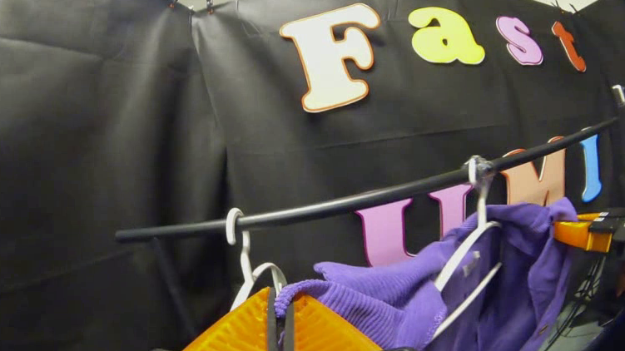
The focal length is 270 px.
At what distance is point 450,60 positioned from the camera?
570 millimetres

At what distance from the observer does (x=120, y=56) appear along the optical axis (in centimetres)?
35.4

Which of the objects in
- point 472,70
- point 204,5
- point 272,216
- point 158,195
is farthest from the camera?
point 204,5

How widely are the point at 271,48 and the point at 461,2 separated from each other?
640mm

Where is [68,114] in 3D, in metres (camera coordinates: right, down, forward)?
(-0.346, -0.097, 0.252)

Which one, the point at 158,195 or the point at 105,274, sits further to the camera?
the point at 158,195

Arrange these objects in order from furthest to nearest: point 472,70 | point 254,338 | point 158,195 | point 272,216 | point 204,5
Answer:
point 204,5 → point 472,70 → point 158,195 → point 272,216 → point 254,338

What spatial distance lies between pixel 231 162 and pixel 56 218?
43.1 cm

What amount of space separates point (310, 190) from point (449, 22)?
26.14 inches

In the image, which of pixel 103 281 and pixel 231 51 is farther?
pixel 231 51

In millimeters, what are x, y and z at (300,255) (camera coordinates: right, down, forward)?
(-24, 216, 604)

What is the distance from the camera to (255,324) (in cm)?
9.6

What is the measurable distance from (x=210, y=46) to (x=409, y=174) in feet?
2.161

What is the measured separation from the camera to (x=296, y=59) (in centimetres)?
61.0

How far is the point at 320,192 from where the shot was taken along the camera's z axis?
0.598 metres

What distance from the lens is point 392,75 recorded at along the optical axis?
0.586m

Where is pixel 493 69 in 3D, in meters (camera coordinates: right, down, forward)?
(0.516, -0.318, 0.556)

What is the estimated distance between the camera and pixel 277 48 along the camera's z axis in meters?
0.617

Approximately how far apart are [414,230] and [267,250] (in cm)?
35.5

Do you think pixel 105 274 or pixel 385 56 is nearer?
pixel 105 274

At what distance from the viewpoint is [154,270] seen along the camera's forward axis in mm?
351

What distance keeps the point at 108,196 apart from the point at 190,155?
0.720 feet

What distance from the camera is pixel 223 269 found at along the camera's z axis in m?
0.579
